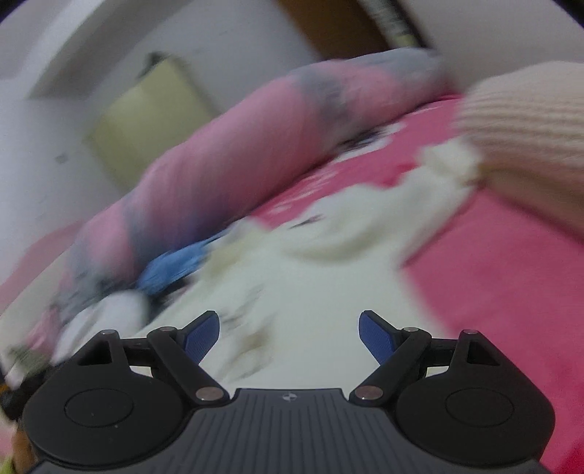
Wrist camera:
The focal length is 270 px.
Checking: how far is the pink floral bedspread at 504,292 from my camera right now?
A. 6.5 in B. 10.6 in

A

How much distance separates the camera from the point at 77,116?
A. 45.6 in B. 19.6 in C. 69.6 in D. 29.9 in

C

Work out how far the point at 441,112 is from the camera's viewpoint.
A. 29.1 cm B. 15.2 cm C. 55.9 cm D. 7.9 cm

C

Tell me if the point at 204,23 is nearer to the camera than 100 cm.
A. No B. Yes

A

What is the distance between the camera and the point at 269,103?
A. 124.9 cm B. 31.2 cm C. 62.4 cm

C

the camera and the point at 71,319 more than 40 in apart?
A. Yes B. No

B

